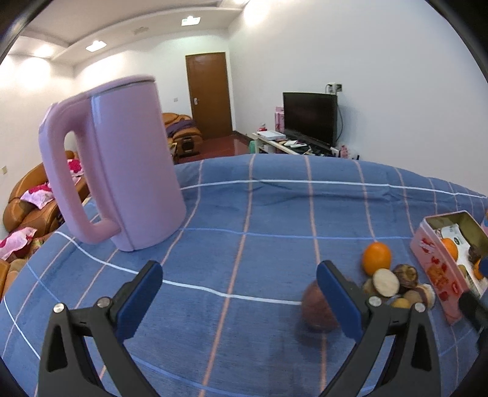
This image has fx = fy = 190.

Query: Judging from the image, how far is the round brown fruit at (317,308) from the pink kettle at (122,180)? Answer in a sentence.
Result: The segment joining the round brown fruit at (317,308) and the pink kettle at (122,180) has a length of 225 millimetres.
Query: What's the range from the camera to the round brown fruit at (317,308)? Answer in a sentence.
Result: Seen from the camera, the round brown fruit at (317,308) lies at a depth of 114 millimetres.
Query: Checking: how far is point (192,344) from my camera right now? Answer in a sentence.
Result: Measured from the camera, point (192,344) is 123 millimetres away.
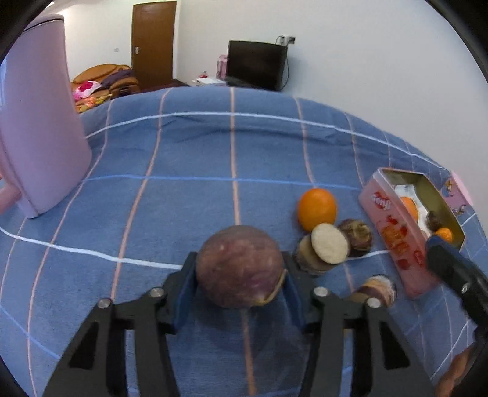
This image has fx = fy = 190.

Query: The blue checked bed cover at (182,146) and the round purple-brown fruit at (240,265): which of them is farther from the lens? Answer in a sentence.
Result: Between the round purple-brown fruit at (240,265) and the blue checked bed cover at (182,146), the one that lies farther from the camera is the blue checked bed cover.
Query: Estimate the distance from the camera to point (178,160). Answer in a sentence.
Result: From where the picture was taken, point (178,160) is about 191 millimetres away.
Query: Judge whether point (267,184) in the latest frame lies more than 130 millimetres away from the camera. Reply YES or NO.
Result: YES
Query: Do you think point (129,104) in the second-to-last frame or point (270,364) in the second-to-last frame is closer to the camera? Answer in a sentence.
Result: Depth-wise, of point (129,104) in the second-to-last frame and point (270,364) in the second-to-last frame, the nearer is point (270,364) in the second-to-last frame.
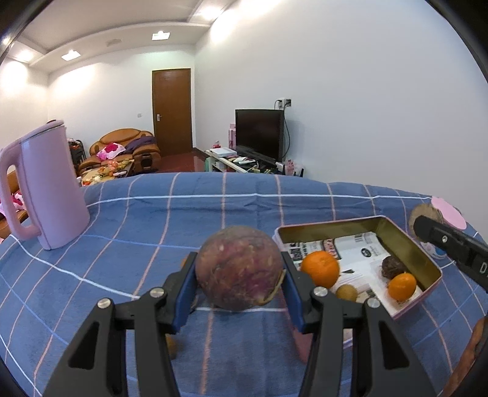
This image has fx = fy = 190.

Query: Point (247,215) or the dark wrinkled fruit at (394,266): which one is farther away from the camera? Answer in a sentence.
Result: Of point (247,215) and the dark wrinkled fruit at (394,266), the one sitting further away is point (247,215).
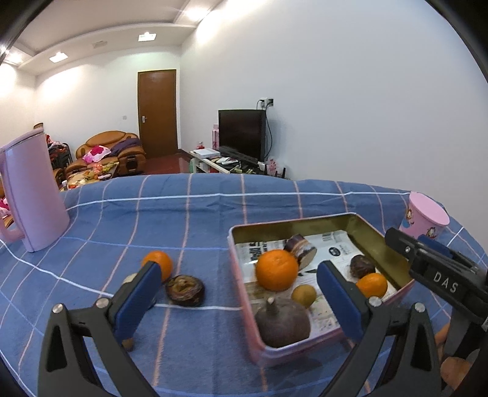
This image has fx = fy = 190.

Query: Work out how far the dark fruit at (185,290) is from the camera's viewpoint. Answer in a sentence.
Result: Judging by eye, the dark fruit at (185,290) is 166 millimetres from the camera.
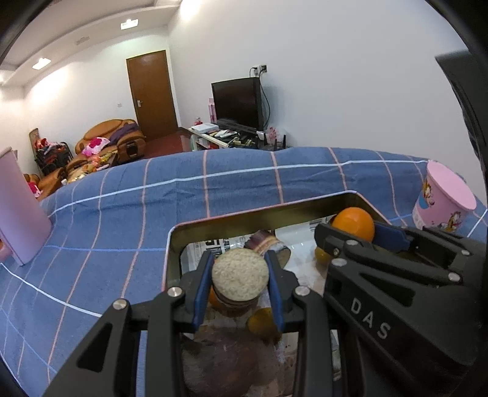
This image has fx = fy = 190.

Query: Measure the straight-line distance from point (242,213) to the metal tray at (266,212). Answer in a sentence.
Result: The segment joining point (242,213) and the metal tray at (266,212) has a length of 22 millimetres.
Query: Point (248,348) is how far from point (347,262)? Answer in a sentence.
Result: A straight line from point (347,262) to point (248,348) would be 77 millimetres long.
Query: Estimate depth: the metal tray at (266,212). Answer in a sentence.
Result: Relative to the camera, the metal tray at (266,212) sits at a depth of 177 millimetres.
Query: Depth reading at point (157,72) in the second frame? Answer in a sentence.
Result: Point (157,72) in the second frame is at a depth of 2797 millimetres.
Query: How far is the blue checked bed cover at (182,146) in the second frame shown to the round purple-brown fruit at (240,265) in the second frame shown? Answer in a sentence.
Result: distance from the blue checked bed cover at (182,146) in the second frame shown to the round purple-brown fruit at (240,265) in the second frame shown is roughly 166 millimetres
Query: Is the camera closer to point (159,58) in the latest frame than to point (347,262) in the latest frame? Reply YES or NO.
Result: NO
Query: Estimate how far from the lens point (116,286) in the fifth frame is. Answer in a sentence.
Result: Point (116,286) in the fifth frame is at a depth of 160 millimetres.
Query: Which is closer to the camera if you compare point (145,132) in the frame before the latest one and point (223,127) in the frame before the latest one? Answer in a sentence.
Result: Out of point (145,132) in the frame before the latest one and point (223,127) in the frame before the latest one, closest to the camera is point (223,127) in the frame before the latest one.
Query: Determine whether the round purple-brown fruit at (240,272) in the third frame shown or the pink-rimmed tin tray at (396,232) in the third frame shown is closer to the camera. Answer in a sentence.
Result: Of the round purple-brown fruit at (240,272) in the third frame shown and the pink-rimmed tin tray at (396,232) in the third frame shown, the shallower in depth is the round purple-brown fruit.
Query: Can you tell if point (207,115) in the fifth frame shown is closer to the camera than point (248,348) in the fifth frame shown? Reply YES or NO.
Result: NO
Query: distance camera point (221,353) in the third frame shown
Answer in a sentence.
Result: Point (221,353) in the third frame shown lies at roughly 125 millimetres from the camera.
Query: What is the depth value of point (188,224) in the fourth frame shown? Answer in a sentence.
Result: The distance between the camera and point (188,224) in the fourth frame shown comes out to 277 millimetres.
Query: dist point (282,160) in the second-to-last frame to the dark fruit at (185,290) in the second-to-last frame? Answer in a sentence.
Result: The straight-line distance between point (282,160) in the second-to-last frame and the dark fruit at (185,290) in the second-to-last frame is 1486 millimetres.
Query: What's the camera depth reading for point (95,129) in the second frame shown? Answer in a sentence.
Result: Judging by eye, point (95,129) in the second frame shown is 196 millimetres from the camera.
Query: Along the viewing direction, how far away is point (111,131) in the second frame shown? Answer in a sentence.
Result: The depth of point (111,131) in the second frame shown is 198 millimetres.
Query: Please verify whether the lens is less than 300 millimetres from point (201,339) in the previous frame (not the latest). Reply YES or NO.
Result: YES
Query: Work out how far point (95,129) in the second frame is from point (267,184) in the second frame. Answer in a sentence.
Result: Point (267,184) in the second frame lies at a distance from point (95,129) in the second frame of about 258 millimetres.
